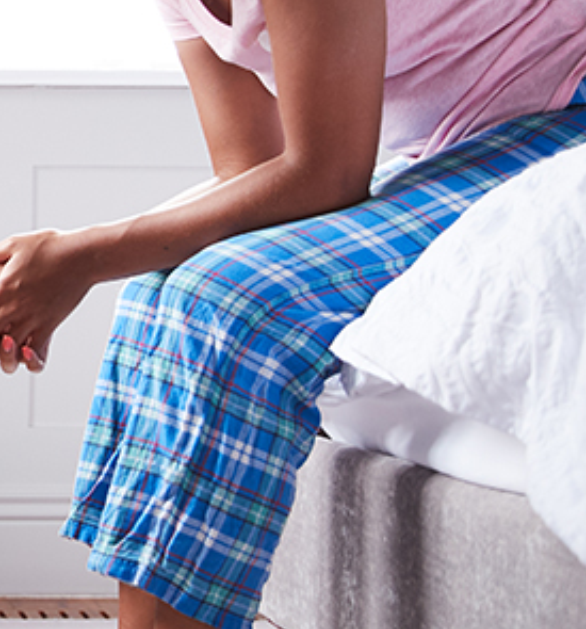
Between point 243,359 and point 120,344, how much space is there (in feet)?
0.74

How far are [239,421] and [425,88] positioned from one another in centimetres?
47

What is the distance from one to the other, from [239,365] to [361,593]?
0.88 feet

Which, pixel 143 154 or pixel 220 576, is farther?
pixel 143 154

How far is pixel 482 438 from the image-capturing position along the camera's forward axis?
3.46ft

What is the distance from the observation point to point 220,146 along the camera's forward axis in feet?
5.13

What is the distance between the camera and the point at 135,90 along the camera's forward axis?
2.56 metres

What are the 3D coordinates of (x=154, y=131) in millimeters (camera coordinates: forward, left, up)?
(2581, 257, 341)

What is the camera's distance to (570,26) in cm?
137

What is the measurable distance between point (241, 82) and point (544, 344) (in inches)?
29.8

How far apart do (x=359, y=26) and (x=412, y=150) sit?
1.10 feet

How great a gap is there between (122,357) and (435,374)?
1.35ft

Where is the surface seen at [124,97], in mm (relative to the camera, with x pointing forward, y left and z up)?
(2563, 312, 403)

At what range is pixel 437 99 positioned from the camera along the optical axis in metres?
1.42

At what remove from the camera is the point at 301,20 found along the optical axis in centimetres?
119

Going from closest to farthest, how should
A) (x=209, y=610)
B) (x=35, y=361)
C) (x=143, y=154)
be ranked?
(x=209, y=610) < (x=35, y=361) < (x=143, y=154)

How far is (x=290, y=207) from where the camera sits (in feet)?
4.09

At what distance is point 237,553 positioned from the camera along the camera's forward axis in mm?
1093

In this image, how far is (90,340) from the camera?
2586 mm

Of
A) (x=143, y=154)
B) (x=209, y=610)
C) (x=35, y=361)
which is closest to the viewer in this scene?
(x=209, y=610)

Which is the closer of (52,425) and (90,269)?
(90,269)

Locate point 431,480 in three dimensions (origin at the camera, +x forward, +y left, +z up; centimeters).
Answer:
(111, -10, -13)

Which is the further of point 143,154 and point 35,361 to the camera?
point 143,154
